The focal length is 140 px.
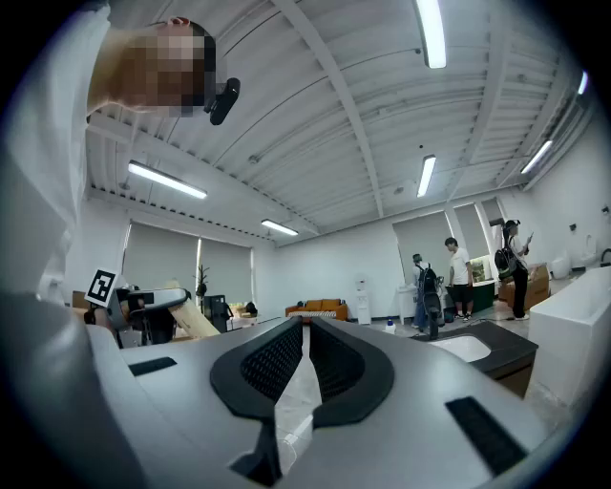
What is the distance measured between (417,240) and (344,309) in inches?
104.22

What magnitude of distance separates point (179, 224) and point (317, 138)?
3514 millimetres

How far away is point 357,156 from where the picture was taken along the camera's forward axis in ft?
6.223

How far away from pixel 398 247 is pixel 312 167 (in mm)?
2930

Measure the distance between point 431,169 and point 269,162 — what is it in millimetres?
2431

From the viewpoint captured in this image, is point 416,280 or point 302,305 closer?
point 416,280

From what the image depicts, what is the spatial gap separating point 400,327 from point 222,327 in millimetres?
3870

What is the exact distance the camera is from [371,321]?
129.54 inches

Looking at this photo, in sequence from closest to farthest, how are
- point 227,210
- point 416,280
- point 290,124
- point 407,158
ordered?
1. point 290,124
2. point 407,158
3. point 416,280
4. point 227,210

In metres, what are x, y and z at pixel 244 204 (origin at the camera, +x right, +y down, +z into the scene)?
(-1.303, -0.848, 2.867)

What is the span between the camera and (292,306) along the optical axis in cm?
443.1

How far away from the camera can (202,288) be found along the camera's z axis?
2.649 meters

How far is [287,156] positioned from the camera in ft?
5.951

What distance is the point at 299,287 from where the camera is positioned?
4.551 meters

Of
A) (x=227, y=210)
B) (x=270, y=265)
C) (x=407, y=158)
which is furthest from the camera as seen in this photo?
(x=270, y=265)

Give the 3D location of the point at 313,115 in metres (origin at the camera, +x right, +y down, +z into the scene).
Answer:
(0.079, -1.435, 1.280)

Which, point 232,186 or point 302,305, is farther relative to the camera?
point 302,305

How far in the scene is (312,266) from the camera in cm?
447.2

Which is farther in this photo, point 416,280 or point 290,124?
point 416,280

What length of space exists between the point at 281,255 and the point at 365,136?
14.540 feet

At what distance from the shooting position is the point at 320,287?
4.218m

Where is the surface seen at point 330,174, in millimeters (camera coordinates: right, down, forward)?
(408, -1187, 2269)

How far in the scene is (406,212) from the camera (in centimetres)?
343.0
